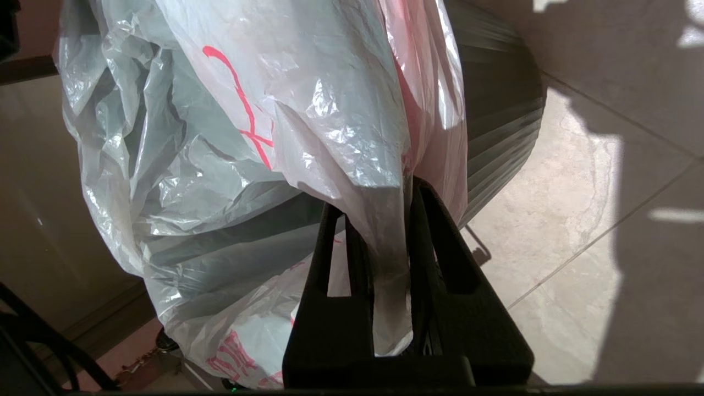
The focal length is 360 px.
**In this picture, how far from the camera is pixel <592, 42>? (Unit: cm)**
29.6

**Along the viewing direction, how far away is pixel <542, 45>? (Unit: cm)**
31.7

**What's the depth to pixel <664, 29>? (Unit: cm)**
27.0

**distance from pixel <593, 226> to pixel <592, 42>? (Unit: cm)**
18.6

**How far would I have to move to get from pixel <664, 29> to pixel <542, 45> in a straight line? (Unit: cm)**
8.5

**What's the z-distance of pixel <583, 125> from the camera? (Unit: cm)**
32.9

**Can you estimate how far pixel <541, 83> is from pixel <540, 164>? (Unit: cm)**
8.2

